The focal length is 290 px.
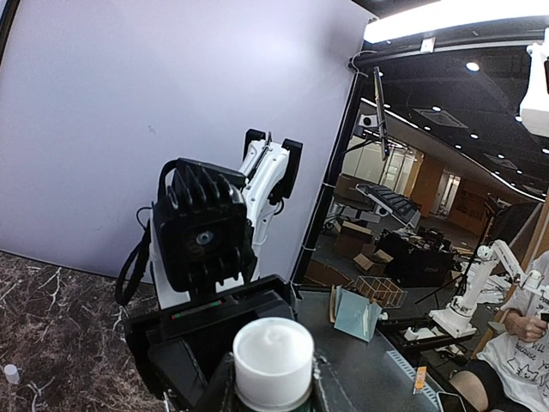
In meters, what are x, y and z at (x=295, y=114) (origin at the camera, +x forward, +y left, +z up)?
(0.768, -0.076, 0.250)

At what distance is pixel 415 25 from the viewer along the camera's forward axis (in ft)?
1.515

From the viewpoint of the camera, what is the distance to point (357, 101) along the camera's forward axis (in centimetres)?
79.3

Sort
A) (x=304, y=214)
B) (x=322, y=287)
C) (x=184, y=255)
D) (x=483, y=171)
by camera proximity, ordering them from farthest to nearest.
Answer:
(x=483, y=171)
(x=322, y=287)
(x=304, y=214)
(x=184, y=255)

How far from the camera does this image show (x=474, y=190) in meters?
4.635

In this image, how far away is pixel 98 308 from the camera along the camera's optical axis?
55.5 cm

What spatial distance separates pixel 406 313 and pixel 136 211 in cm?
281.1

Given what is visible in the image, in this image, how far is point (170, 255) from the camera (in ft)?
0.369

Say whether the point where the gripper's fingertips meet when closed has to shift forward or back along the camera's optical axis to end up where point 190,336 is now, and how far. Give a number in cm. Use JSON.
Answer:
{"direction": "forward", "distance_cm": 4.6}

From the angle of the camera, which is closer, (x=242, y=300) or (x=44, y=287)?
(x=242, y=300)

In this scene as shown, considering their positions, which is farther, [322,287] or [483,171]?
[483,171]

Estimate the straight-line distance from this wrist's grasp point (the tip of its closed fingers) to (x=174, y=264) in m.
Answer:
0.057

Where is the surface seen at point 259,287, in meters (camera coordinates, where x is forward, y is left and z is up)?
(0.174, 0.005, -0.048)

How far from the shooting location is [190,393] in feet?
0.354

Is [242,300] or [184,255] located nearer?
[184,255]

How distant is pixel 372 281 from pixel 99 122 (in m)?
2.955

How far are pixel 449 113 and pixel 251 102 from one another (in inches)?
179.85

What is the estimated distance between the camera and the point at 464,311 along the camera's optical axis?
0.825m

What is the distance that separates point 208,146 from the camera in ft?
2.400

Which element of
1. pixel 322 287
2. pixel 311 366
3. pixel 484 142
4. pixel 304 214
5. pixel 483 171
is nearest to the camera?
pixel 311 366

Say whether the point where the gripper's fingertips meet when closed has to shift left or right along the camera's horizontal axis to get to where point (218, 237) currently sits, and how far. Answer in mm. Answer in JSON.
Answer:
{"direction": "left", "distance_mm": 22}

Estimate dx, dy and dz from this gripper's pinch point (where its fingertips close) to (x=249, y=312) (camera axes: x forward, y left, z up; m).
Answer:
(0.059, 0.012, -0.003)

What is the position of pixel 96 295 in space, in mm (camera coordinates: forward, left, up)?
(594, 403, -208)

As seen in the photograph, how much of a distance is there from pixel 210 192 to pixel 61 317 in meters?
0.602

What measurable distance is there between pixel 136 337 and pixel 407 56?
0.680m

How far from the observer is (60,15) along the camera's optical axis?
0.511 meters

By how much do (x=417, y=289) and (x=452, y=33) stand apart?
3.582 m
